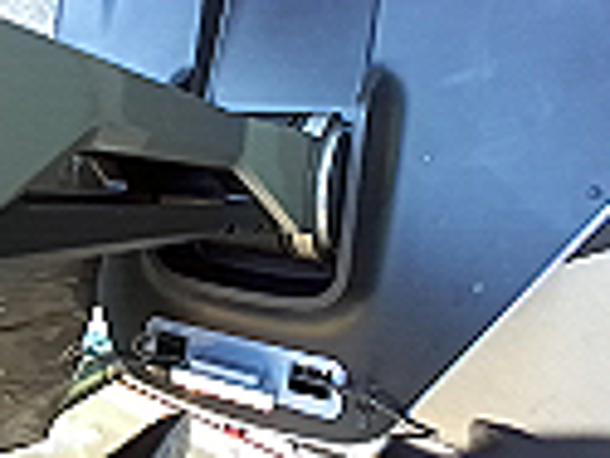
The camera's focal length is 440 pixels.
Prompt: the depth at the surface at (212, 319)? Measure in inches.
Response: 17.5 inches

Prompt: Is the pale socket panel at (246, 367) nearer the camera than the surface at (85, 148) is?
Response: no

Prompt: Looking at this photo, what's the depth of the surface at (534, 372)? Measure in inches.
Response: 25.0 inches

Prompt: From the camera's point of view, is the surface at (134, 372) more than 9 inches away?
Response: yes

